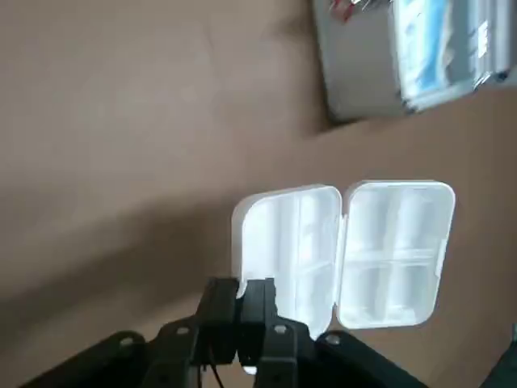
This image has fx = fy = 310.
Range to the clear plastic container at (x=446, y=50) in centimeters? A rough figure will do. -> 38
